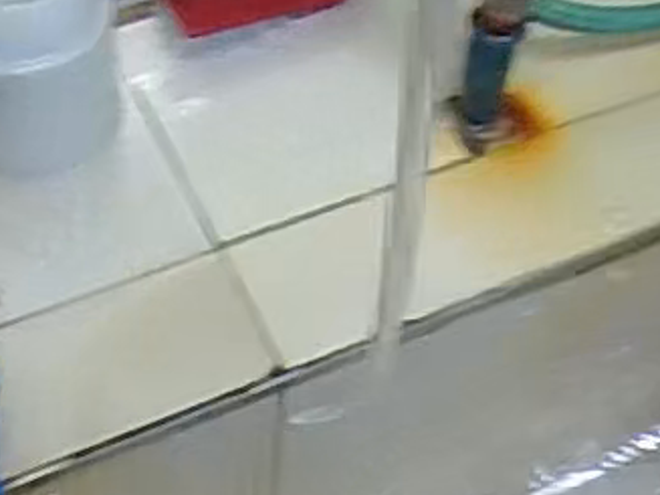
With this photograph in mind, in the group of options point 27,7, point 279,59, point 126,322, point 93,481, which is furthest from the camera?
point 93,481

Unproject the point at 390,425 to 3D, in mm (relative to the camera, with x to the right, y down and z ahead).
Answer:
(45, 133, 865)

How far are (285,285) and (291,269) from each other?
1.1 centimetres

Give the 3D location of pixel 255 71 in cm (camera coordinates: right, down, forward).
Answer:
(-4.5, -10.6, 69.8)

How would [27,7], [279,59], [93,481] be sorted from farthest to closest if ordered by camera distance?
[93,481], [279,59], [27,7]

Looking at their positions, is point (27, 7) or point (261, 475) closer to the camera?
point (27, 7)

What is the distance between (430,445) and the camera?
2.846 ft

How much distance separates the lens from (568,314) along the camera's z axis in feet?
2.852

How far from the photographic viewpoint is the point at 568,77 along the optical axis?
2.349 feet

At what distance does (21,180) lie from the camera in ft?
2.053

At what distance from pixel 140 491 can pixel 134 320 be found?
25.4 cm

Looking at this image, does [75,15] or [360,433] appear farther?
[360,433]

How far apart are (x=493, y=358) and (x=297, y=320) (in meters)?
0.318

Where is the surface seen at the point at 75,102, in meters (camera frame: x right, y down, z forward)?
(-0.140, -0.080, 0.630)

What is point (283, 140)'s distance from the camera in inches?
27.94

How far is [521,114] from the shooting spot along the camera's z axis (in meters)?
0.662

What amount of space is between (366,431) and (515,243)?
19.9cm

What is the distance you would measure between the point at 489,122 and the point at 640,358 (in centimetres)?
28.8

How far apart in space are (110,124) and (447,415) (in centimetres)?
36.9

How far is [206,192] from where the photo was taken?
2.282ft

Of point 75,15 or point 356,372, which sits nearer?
point 75,15

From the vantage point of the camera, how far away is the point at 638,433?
859 mm

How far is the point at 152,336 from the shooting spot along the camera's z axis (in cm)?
59.7
